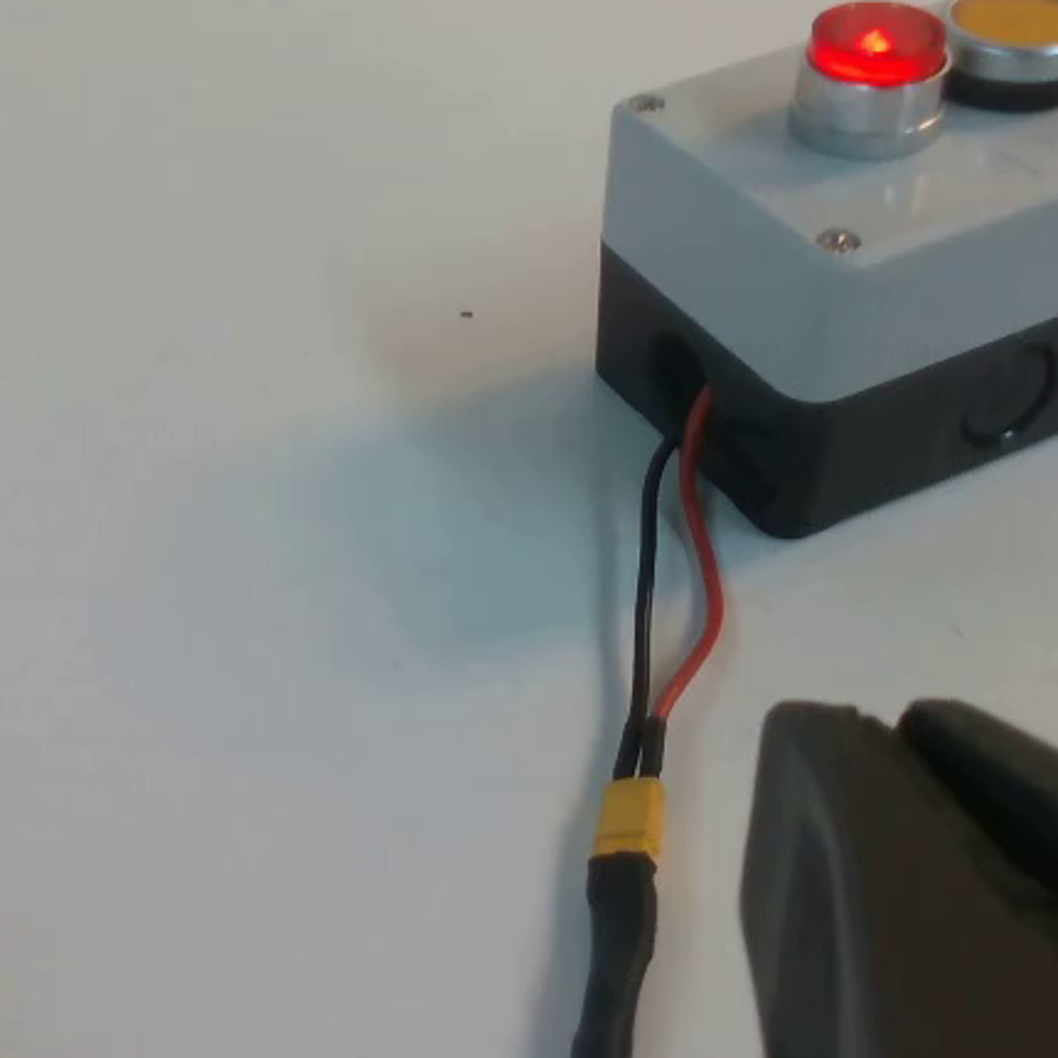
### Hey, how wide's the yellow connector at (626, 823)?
About 1.0 cm.

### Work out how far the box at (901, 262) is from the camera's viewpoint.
About 25.0 cm.

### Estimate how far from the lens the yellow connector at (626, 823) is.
About 24.4 cm.

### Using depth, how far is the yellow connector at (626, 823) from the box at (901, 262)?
About 10.3 cm.

